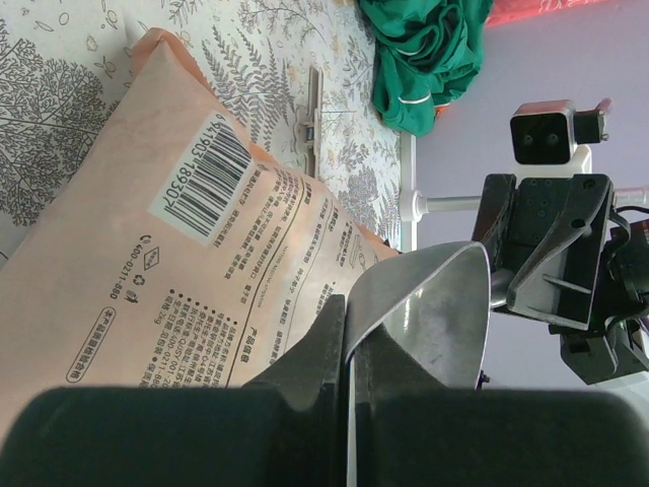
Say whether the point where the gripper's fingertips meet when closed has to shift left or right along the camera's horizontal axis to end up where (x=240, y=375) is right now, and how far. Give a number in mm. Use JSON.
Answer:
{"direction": "left", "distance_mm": 48}

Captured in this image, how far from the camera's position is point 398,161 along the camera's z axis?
0.731 m

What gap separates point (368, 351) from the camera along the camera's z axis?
0.304 ft

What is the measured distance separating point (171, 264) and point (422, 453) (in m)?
0.185

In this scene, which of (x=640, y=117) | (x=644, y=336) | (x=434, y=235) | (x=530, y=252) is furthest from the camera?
(x=434, y=235)

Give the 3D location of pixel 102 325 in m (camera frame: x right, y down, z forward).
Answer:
(-0.086, 0.032, 0.175)

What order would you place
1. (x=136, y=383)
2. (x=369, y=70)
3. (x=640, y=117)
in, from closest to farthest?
(x=136, y=383), (x=369, y=70), (x=640, y=117)

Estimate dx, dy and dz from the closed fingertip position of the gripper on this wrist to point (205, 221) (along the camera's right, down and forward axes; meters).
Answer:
(-0.065, -0.031, 0.061)

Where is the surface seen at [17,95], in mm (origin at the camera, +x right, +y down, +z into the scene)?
(-139, -67, 209)

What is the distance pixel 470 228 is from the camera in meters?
0.804

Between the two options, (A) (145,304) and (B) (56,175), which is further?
(B) (56,175)

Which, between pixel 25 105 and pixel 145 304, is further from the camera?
pixel 25 105

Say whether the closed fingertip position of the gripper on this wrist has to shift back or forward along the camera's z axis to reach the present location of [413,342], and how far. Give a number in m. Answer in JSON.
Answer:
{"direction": "forward", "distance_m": 0.038}

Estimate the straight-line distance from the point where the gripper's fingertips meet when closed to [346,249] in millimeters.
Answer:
125

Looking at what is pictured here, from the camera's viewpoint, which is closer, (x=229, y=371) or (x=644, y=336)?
(x=229, y=371)

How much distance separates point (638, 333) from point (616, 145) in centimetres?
42.4

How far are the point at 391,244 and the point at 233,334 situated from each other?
517 mm

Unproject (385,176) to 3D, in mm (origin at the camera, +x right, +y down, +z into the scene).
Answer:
(96, -105, 674)

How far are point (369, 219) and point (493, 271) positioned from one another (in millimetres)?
340

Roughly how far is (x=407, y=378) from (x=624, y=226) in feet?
1.114

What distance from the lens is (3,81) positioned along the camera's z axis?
20.4cm

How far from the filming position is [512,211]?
0.303 metres

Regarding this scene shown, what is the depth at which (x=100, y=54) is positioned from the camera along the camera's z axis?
9.65 inches

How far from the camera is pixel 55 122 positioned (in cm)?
22.3

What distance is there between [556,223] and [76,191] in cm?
25.6

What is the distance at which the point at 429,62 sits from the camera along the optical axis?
0.631m

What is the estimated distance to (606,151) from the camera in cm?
67.7
